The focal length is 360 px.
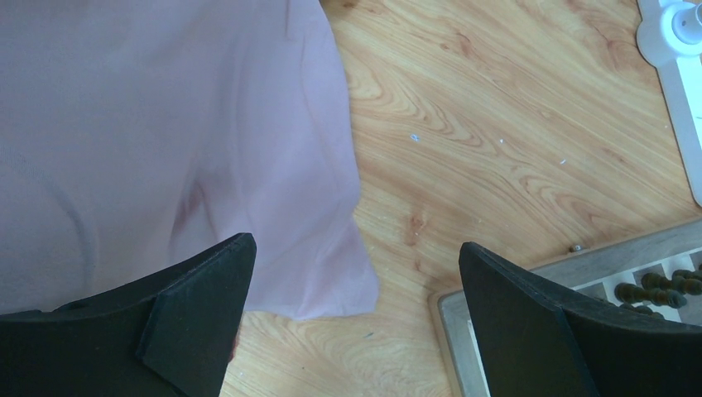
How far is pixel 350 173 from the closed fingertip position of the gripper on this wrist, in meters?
0.110

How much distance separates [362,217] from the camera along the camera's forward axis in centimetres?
30.1

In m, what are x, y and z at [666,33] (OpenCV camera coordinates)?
(0.297, -0.162, 0.340)

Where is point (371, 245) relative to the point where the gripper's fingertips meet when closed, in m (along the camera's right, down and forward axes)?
(0.012, 0.017, 0.150)

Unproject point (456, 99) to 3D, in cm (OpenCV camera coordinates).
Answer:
(9.1, -9.4, 32.7)

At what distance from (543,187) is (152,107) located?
31.5cm

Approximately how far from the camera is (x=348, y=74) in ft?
1.032

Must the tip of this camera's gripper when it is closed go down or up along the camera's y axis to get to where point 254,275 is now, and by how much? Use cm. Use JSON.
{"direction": "down", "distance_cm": 2.6}

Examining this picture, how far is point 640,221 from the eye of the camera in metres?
0.339

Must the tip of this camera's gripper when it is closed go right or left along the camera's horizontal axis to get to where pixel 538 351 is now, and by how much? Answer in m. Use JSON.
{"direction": "right", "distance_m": 0.043}

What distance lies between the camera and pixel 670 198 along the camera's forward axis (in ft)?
1.138

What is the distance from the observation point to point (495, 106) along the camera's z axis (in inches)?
13.06

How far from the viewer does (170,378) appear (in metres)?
0.086

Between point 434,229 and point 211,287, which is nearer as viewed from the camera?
point 211,287

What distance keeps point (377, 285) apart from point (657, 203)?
28.9 centimetres

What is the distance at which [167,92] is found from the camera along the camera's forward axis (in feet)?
0.576

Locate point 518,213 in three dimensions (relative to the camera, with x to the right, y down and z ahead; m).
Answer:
(0.146, 0.010, 0.321)

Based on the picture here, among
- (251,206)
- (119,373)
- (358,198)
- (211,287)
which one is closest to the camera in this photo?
(119,373)

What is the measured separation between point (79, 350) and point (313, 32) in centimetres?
24.4

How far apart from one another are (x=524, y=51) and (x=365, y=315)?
289 mm

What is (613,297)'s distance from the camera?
29.7 cm

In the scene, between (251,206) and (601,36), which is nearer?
(251,206)

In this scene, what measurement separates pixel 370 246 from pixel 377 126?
0.344 ft

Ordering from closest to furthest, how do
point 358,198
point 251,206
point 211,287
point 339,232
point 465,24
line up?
point 211,287
point 251,206
point 358,198
point 339,232
point 465,24

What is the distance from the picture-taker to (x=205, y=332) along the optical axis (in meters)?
0.105

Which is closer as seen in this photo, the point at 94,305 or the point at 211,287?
the point at 94,305

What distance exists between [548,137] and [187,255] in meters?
0.321
